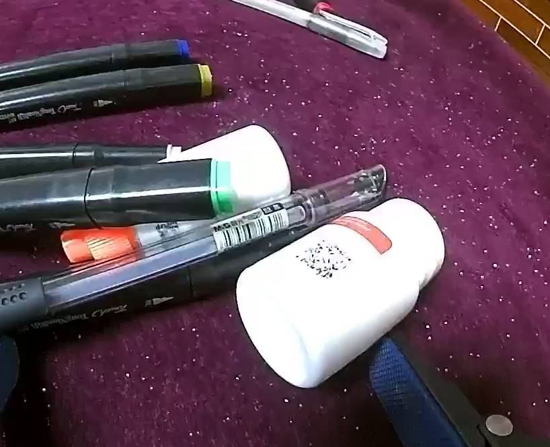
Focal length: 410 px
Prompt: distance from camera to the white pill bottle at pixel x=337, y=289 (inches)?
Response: 3.7 inches

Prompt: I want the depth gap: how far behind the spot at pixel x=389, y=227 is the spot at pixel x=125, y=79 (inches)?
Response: 2.0 inches

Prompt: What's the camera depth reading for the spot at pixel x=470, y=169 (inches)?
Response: 7.1 inches

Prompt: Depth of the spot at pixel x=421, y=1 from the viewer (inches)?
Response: 9.8 inches

